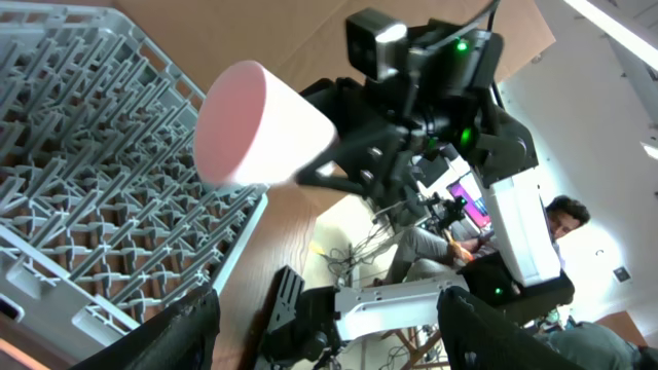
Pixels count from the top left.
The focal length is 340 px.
gripper to the small pink-inside bowl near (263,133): go left or go right? Return JSON.
Answer:
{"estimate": "left"}
How far does the camera sit from the small pink-inside bowl (millimeters)? No need to be exact. Return JSON.
Answer:
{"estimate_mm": 184}
In the wrist cam, what up/down offset separates the end effector's pointing axis from the small pink-inside bowl (millimeters)? No need to be exact. Return JSON. Positive means down.
Answer:
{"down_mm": -17}
